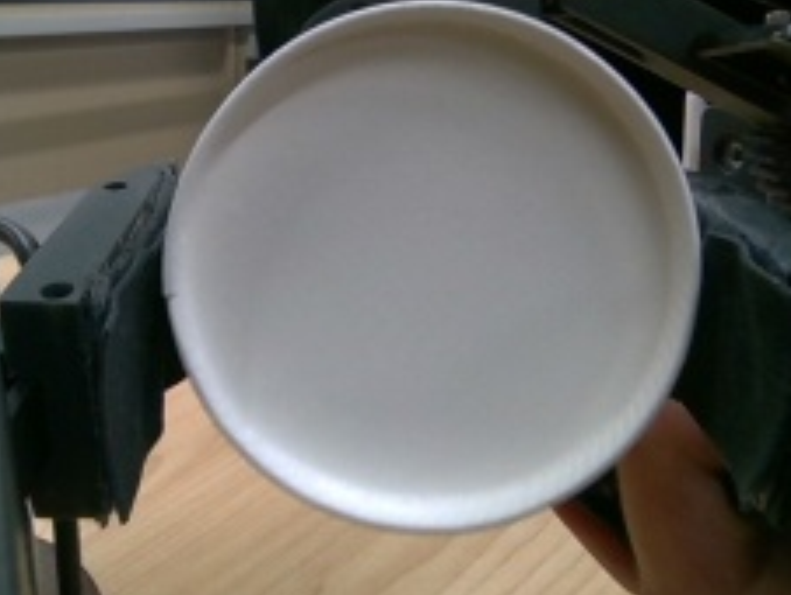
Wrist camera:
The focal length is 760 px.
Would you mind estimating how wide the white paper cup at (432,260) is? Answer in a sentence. From the image, the width of the white paper cup at (432,260) is estimated at 5.9 cm.
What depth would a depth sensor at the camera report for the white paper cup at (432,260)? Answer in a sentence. The camera is separated from the white paper cup at (432,260) by 8.7 cm.
